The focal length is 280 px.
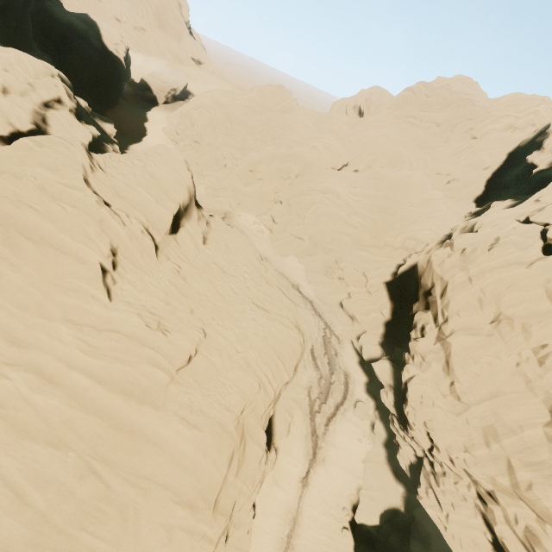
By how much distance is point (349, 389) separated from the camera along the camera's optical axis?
2617 cm

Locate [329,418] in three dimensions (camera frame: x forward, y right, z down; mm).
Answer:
(24484, 4782, 12663)

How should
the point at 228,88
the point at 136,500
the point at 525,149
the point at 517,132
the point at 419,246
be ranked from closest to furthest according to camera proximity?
the point at 136,500
the point at 419,246
the point at 525,149
the point at 517,132
the point at 228,88

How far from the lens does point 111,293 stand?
14.1 m

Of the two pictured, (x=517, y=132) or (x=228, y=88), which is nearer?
(x=517, y=132)

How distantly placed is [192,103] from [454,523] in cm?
5705

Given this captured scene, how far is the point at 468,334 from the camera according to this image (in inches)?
646

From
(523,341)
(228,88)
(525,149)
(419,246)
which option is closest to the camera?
(523,341)

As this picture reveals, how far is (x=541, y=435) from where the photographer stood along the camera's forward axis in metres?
13.5

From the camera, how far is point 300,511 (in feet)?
66.8

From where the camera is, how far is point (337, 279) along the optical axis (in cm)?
3372

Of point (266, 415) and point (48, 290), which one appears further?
point (266, 415)

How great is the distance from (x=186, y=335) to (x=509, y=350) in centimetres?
1748

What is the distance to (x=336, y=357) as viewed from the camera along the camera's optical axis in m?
28.0

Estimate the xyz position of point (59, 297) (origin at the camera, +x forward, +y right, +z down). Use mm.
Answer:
(13305, -10457, 1019)

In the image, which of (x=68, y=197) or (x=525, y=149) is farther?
(x=525, y=149)

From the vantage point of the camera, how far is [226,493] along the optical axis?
13.1m

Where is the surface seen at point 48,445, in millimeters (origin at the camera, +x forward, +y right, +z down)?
(10945, -9013, 6721)

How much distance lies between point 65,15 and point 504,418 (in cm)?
7377

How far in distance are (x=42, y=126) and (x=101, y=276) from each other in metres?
22.9

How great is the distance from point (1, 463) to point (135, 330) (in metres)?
6.40

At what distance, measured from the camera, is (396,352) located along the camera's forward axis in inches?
915

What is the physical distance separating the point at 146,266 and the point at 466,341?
19.7m
